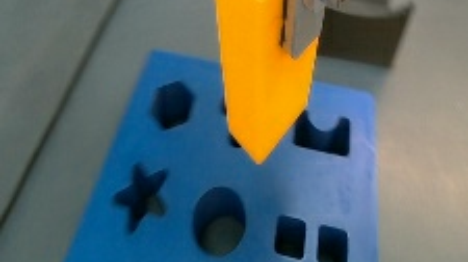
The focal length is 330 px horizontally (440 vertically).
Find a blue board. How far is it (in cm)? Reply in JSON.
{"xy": [179, 231], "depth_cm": 24.9}
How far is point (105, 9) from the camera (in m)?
0.425
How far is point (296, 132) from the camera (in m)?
0.318
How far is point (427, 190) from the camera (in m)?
0.318
